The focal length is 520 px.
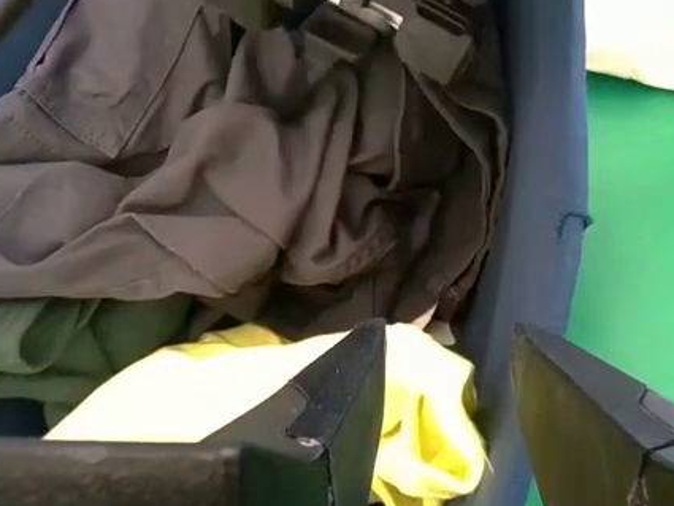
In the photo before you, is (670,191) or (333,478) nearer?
(333,478)

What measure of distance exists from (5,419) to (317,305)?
169mm

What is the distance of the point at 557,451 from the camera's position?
7.8cm

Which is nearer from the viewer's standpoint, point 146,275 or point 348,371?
point 348,371

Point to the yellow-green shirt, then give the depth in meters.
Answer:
(214, 387), 0.232 meters

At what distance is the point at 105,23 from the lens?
0.274m

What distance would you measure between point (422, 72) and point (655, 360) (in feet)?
0.804

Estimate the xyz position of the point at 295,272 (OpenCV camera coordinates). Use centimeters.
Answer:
(-2.0, 1.0, 26.2)

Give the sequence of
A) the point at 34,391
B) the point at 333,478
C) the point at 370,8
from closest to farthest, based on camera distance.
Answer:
the point at 333,478
the point at 370,8
the point at 34,391

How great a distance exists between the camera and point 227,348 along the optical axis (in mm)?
261

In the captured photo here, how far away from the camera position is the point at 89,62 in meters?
0.274

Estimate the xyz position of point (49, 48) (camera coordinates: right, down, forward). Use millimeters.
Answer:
(-141, -101, 268)

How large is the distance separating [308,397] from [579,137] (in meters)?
0.134

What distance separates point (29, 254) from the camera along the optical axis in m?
0.237

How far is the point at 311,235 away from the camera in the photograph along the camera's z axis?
25.4 cm

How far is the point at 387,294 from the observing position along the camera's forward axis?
291 millimetres

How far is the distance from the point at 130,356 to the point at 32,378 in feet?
0.144

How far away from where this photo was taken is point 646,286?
1.087 ft
